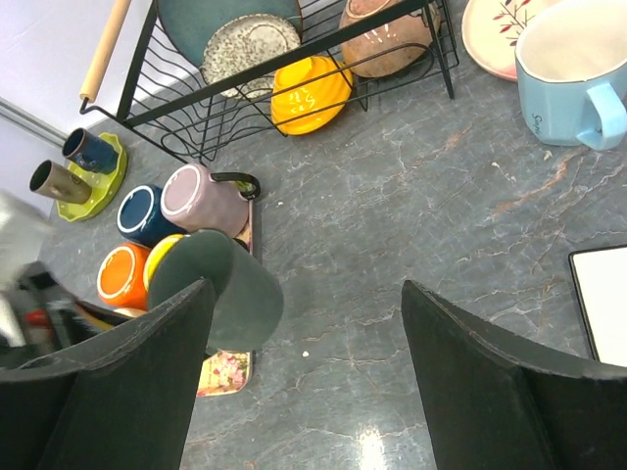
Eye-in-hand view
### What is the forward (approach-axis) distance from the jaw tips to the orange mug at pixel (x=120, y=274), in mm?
About 198 mm

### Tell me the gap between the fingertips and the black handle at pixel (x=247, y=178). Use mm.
About 369 mm

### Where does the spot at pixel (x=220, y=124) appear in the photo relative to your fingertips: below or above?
Above

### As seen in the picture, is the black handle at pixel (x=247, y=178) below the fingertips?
No

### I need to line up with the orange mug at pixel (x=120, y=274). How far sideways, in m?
Left: 0.240 m

